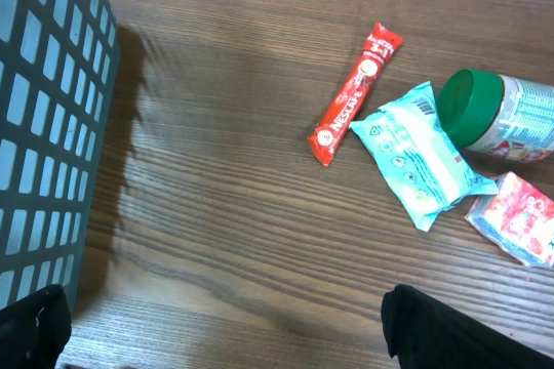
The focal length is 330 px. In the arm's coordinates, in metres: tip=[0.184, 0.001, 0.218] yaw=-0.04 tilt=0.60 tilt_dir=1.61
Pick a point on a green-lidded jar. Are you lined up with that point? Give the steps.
Green-lidded jar: pixel (498, 109)
Spot straight below the gripper: (241, 252)
Gap right in the picture: about 0.207 m
Gap up in the picture: about 0.120 m
Picture right, in the arm's axes = (cos(yaw), sin(yaw)) = (cos(-0.04), sin(-0.04)) = (0.999, -0.040)
Picture up, in the arm's axes = (-sin(yaw), cos(yaw)) = (0.040, 0.999)
Move = gap right * picture right + gap up * picture up = 0.207 * (0.999, -0.040) + 0.120 * (0.040, 0.999) = (0.212, 0.112) m
Target = tip + move = (0.184, 0.001) + (0.212, 0.112) = (0.396, 0.113) m
Distance to move = sqrt(0.212^2 + 0.112^2) = 0.240 m
Lined up (within 0.02 m)? 0.240 >= 0.02, so no
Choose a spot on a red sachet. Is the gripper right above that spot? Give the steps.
Red sachet: pixel (384, 42)
Spot straight below the gripper: (241, 252)
Gap right in the picture: about 0.143 m
Gap up in the picture: about 0.211 m
Picture right, in the arm's axes = (cos(yaw), sin(yaw)) = (cos(-0.04), sin(-0.04)) = (0.999, -0.040)
Picture up, in the arm's axes = (-sin(yaw), cos(yaw)) = (0.040, 0.999)
Move = gap right * picture right + gap up * picture up = 0.143 * (0.999, -0.040) + 0.211 * (0.040, 0.999) = (0.151, 0.205) m
Target = tip + move = (0.184, 0.001) + (0.151, 0.205) = (0.335, 0.206) m
Distance to move = sqrt(0.151^2 + 0.205^2) = 0.255 m
Lined up (within 0.02 m)? 0.255 >= 0.02, so no
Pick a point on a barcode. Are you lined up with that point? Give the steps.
Barcode: pixel (422, 103)
Spot straight below the gripper: (241, 252)
Gap right in the picture: about 0.164 m
Gap up in the picture: about 0.138 m
Picture right, in the arm's axes = (cos(yaw), sin(yaw)) = (cos(-0.04), sin(-0.04)) = (0.999, -0.040)
Picture up, in the arm's axes = (-sin(yaw), cos(yaw)) = (0.040, 0.999)
Move = gap right * picture right + gap up * picture up = 0.164 * (0.999, -0.040) + 0.138 * (0.040, 0.999) = (0.169, 0.131) m
Target = tip + move = (0.184, 0.001) + (0.169, 0.131) = (0.353, 0.132) m
Distance to move = sqrt(0.169^2 + 0.131^2) = 0.214 m
Lined up (within 0.02 m)? 0.214 >= 0.02, so no
